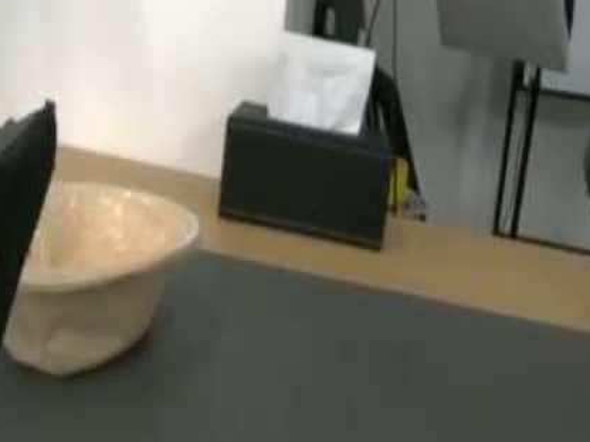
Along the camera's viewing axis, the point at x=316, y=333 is 61 cm out.
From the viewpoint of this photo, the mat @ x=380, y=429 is 50 cm away.
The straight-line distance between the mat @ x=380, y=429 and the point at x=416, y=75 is 276 cm.
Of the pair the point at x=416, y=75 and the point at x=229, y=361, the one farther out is the point at x=416, y=75.
